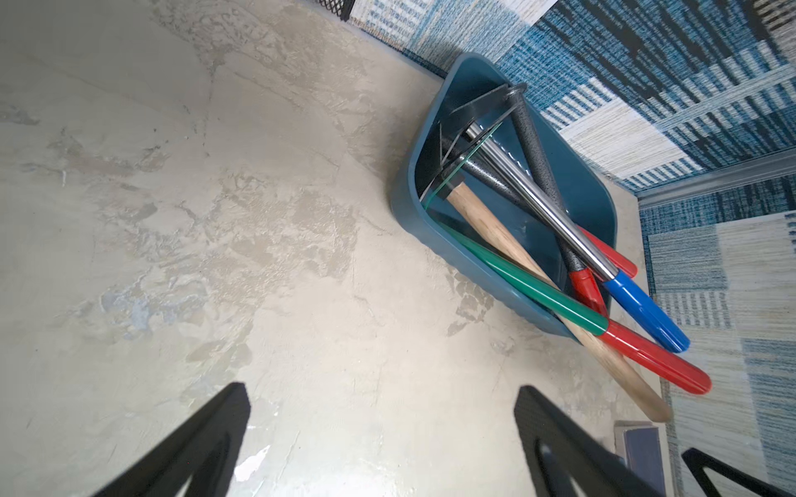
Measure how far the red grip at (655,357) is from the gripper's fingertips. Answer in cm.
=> 35.5 centimetres
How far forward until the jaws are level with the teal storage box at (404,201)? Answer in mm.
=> 214 millimetres
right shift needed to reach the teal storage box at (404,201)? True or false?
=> true
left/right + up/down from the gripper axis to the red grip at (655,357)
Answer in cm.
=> right by 28.7 centimetres and down by 14.8 centimetres
